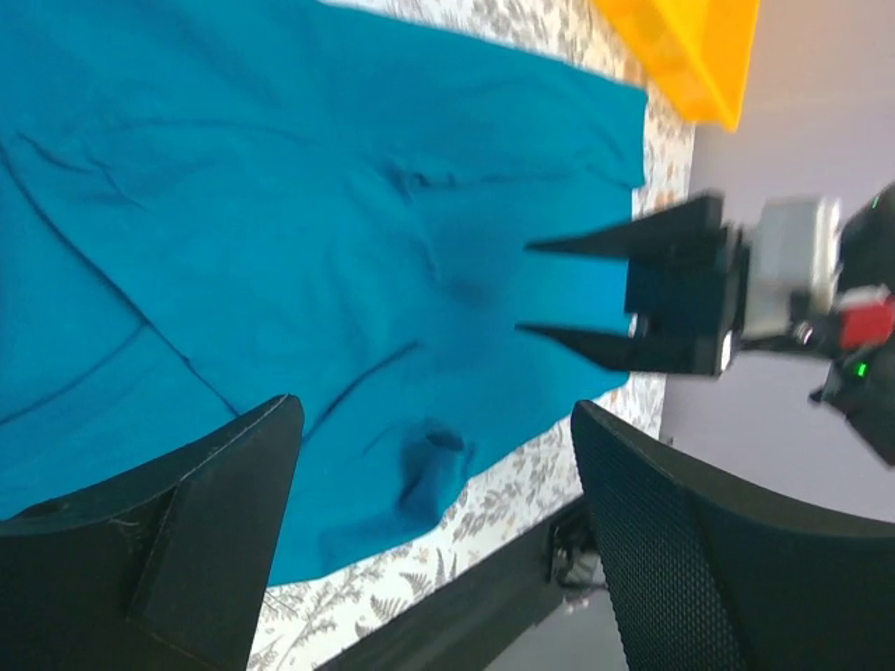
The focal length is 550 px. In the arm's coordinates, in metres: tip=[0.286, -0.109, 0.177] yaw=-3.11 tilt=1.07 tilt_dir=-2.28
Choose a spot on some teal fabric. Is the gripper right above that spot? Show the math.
Teal fabric: at (266, 199)
Going straight down, the gripper lands at: (165, 341)
Offset right in the image ≈ 0.053 m
Offset up in the image ≈ 0.066 m
Image right, in the arm's axes = (cos(yaw), sin(yaw)) = (cos(-3.11), sin(-3.11)) = (-1.000, -0.032)
Image up, in the arm's axes = (-sin(yaw), cos(yaw)) = (0.032, -1.000)
Move = offset right · image right + offset up · image up = 0.053 · (-1.000, -0.032) + 0.066 · (0.032, -1.000) = (-0.051, -0.068) m
Goal = tip + move = (0.286, -0.109) + (-0.051, -0.068) = (0.235, -0.177) m
Length of the move = √((-0.051)² + (-0.068)²) = 0.085 m
Lined up (within 0.02 m)? 0.085 ≥ 0.02, so no
